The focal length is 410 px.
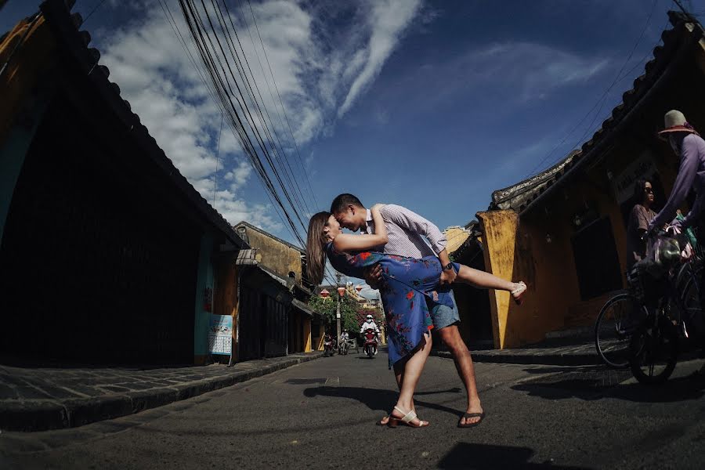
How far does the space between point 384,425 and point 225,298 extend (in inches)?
346

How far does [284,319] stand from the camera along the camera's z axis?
70.7ft

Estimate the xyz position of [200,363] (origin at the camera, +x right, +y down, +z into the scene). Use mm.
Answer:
(-3354, 2836, 9055)

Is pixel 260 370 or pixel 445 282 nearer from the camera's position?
pixel 445 282

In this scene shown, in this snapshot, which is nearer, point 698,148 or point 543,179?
point 698,148

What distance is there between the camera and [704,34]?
450 centimetres

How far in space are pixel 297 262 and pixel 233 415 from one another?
30598mm

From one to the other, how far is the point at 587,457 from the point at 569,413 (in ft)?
2.91

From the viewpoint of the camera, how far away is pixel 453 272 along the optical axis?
287 cm

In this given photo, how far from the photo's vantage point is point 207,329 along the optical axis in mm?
9453

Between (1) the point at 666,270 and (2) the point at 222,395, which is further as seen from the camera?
(2) the point at 222,395

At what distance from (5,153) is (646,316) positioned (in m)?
5.70

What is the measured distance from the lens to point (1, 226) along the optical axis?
374cm

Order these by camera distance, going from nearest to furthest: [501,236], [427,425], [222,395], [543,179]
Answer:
[427,425], [222,395], [501,236], [543,179]

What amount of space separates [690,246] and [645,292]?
50 centimetres

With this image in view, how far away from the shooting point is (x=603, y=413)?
2346mm

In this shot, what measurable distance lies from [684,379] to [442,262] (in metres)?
1.84

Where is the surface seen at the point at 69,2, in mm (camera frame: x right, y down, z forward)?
(-2747, -2253, 3990)

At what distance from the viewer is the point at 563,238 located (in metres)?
10.2

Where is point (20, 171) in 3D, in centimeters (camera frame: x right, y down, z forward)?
(-338, -65, 419)

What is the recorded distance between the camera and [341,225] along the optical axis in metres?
3.04

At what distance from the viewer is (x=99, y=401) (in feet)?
9.56

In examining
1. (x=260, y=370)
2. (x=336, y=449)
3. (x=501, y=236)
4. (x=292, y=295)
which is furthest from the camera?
(x=292, y=295)
